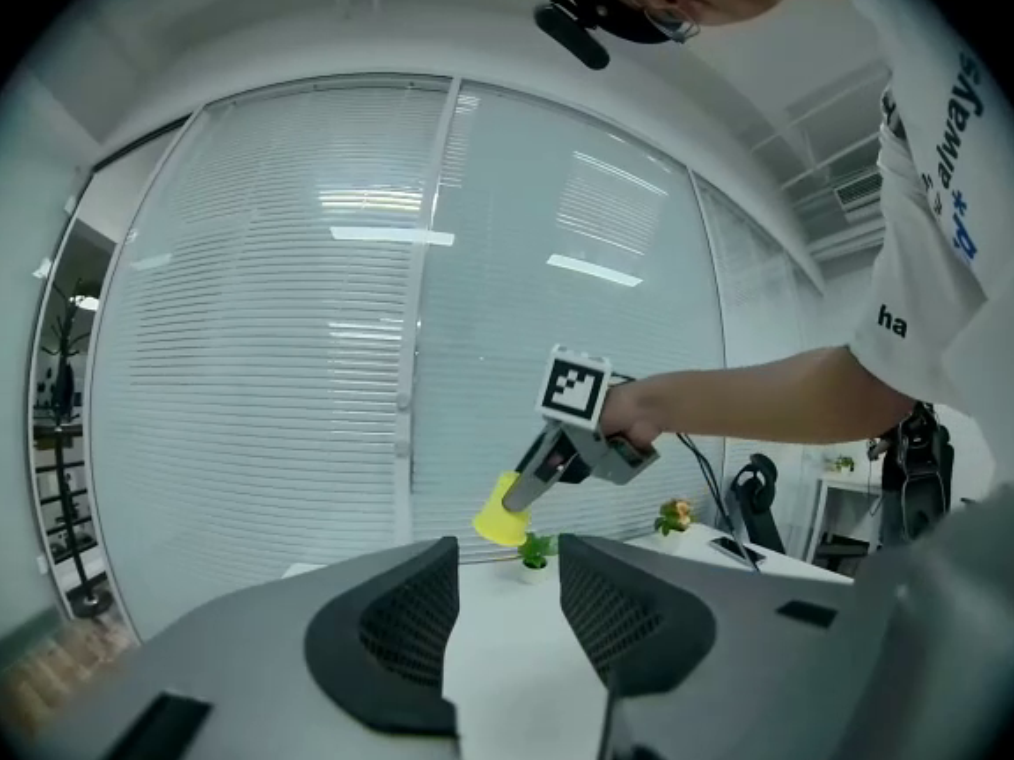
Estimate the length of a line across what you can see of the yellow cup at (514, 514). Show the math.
Physical size ≈ 5.8 cm
Edges: (488, 498), (529, 523)
Size in the image = √((529 − 488)² + (523 − 498)²) = 48 px
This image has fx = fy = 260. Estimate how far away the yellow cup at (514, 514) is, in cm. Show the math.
Depth = focal length × physical size / size in the image = 260 × 5.8 / 48 = 31.4 cm
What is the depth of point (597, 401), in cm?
25.3
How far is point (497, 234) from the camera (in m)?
0.614
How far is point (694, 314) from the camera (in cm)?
79.7
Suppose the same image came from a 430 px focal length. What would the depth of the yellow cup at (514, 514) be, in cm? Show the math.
Depth = focal length × physical size / size in the image = 430 × 5.8 / 48 = 52.0 cm
